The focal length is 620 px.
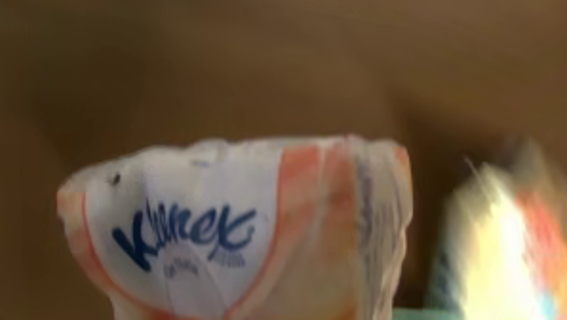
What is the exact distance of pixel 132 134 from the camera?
8.73 inches

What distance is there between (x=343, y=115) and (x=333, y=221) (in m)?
0.199

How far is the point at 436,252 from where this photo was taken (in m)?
0.284

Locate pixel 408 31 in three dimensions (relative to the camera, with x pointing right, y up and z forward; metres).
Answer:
(0.061, 0.062, 0.312)

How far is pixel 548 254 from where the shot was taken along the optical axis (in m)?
0.263

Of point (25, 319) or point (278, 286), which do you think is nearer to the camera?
point (278, 286)

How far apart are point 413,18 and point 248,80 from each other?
108 mm

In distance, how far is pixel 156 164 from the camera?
0.090 meters

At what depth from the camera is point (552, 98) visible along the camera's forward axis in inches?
14.66

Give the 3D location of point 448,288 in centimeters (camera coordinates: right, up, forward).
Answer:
(7.0, -5.5, 25.7)

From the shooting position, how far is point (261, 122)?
25.3 centimetres

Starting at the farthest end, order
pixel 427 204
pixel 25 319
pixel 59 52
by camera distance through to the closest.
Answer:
pixel 427 204, pixel 59 52, pixel 25 319

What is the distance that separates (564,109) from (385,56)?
0.144 meters

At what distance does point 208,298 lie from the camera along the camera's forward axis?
83 millimetres

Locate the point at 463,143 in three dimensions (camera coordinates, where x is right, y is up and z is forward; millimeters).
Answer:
(92, 8, 319)

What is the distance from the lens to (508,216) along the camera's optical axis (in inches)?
10.24

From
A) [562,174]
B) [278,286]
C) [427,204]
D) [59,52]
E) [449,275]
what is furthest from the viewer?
[562,174]

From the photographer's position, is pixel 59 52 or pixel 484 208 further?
pixel 484 208

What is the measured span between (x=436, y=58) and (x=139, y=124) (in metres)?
0.166

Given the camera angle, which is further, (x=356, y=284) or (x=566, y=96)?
(x=566, y=96)

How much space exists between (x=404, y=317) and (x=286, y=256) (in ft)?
0.596

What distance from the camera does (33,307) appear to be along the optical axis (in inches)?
7.52

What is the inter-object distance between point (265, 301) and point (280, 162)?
0.062ft
